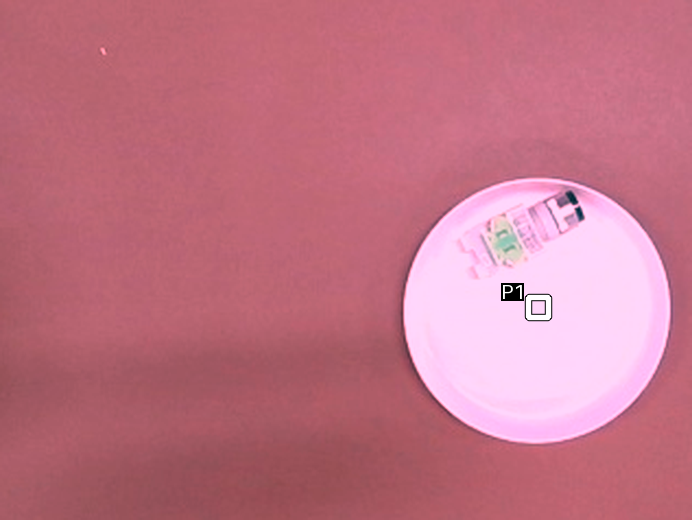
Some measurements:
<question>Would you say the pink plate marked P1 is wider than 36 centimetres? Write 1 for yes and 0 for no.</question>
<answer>0</answer>
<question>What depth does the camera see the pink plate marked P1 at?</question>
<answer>Along the camera's viewing axis, the pink plate marked P1 is 60.0 centimetres out.</answer>
